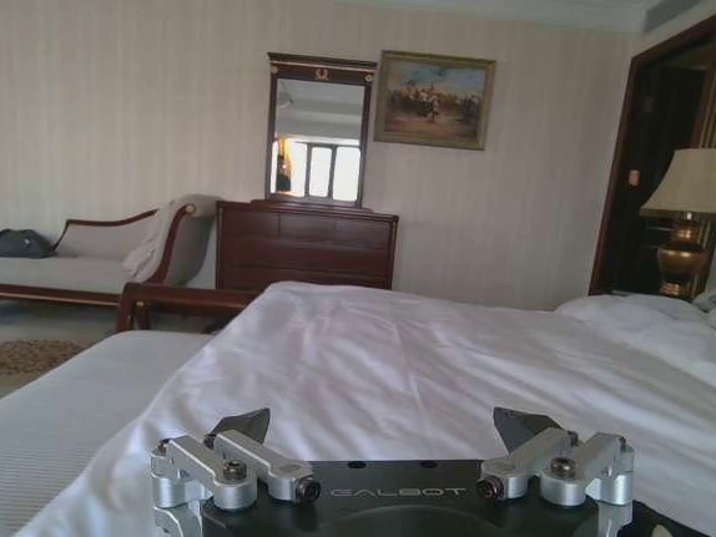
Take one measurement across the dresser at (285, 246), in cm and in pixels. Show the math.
Actual size ~ 113.5 cm
Edges: (217, 246), (394, 246)
Size in the image = 394 - 217 = 177 px
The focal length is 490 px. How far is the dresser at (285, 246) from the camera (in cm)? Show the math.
Distance = focal length * actual size / size in the image = 490 * 113.5 / 177 = 314.2 cm
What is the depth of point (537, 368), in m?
0.98
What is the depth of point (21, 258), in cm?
307.6
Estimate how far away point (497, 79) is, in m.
3.42
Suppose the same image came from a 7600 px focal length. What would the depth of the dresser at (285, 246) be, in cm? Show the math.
Distance = focal length * actual size / size in the image = 7600 * 113.5 / 177 = 4873.4 cm
